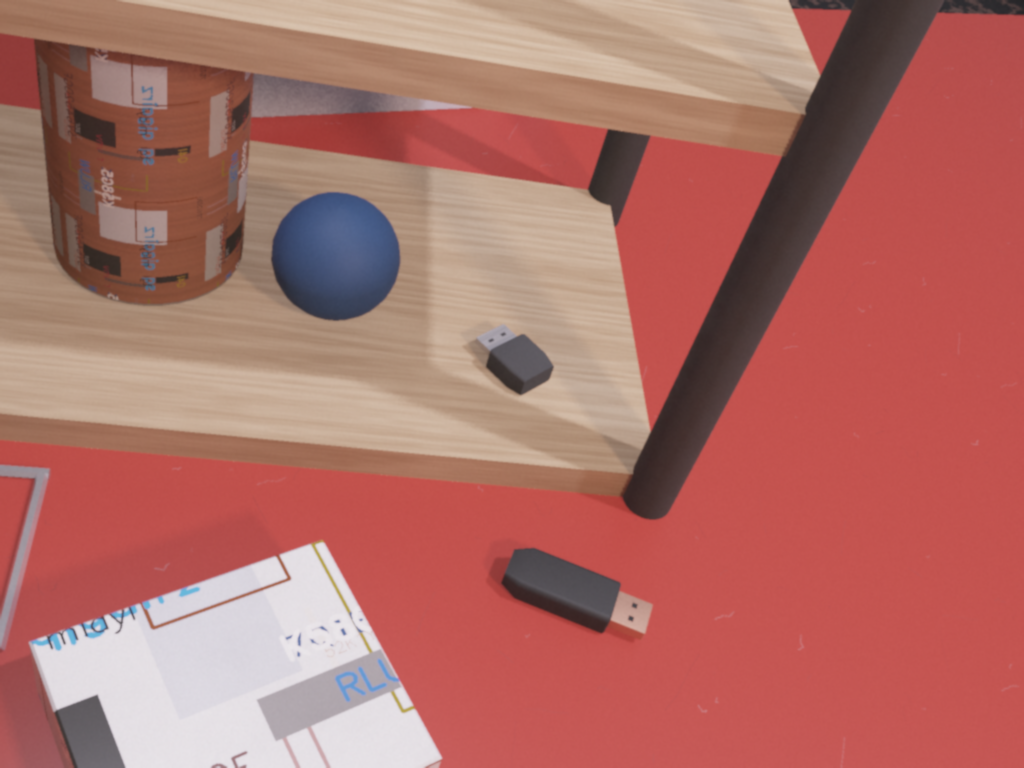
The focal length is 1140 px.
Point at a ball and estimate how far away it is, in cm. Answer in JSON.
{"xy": [335, 256], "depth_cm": 38.4}
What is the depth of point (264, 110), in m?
0.508
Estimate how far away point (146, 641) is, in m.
0.300
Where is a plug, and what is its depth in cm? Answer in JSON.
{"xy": [574, 593], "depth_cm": 36.3}
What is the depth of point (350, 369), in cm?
40.2
